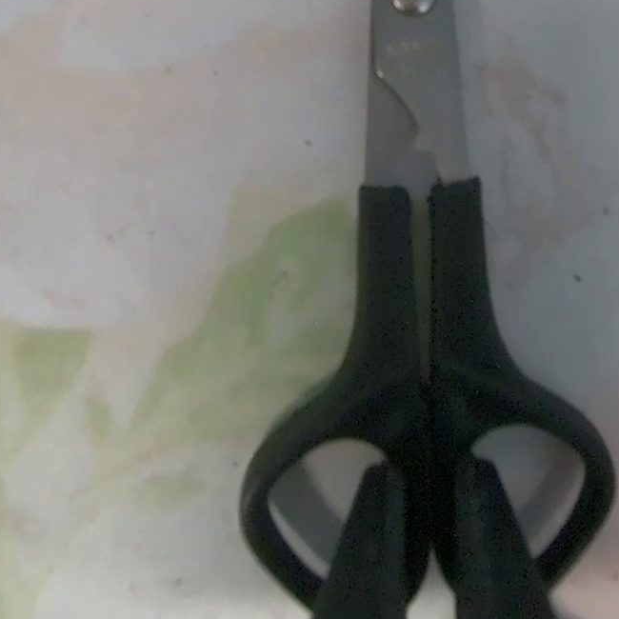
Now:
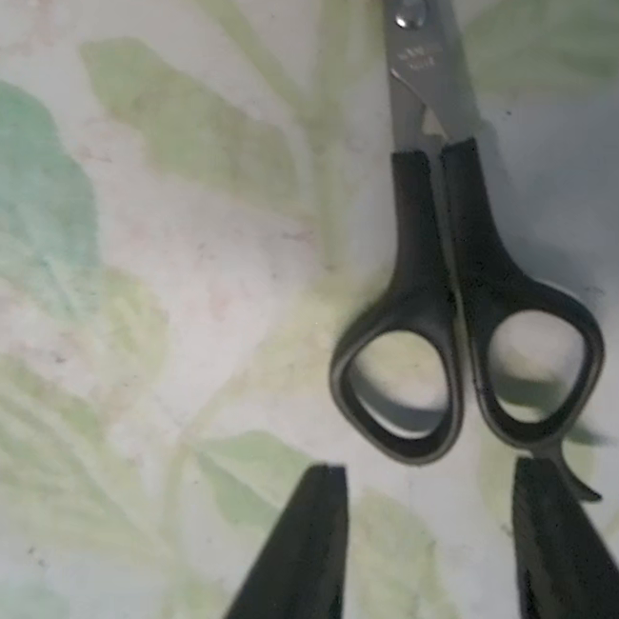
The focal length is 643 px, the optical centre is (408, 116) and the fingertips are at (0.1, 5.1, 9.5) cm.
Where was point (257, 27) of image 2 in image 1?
out of view
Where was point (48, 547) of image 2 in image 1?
out of view
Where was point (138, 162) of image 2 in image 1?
out of view
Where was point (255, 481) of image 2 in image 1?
out of view
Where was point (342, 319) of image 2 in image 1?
out of view
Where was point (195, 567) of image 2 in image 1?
out of view
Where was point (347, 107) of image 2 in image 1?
[10, 486]
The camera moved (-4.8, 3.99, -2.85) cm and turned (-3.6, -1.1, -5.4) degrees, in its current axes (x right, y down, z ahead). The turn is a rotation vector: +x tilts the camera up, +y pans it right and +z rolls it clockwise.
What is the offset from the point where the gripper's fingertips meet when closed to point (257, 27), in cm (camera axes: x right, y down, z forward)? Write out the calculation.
Match in image 1: out of view, so can't triangulate
Depth ≈ 12.1 cm
Right of the camera = (x − centre x) × depth ÷ focal length = (257 − 408) × 12.1 ÷ 643 = -2.8 cm
Down from the camera = (y − centre y) × depth ÷ focal length = (27 − 116) × 12.1 ÷ 643 = -1.7 cm
From the fingertips = (right, down, depth) − fingertips = (-2.8, -1.7, 12.1) − (0.1, 5.1, 9.5) = (-2.9, -6.8, 2.6) cm
Between the fingers? no
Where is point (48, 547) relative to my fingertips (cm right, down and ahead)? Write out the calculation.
Match in image 1: out of view, so can't triangulate
Depth ≈ 13.8 cm
Right of the camera ≈ -7.8 cm
Down from the camera ≈ 8.6 cm
From the fingertips = (right, down, depth) − fingertips = (-7.8, 8.6, 13.8) − (0.1, 5.1, 9.5) = (-7.9, 3.5, 4.3) cm
Between the fingers? no
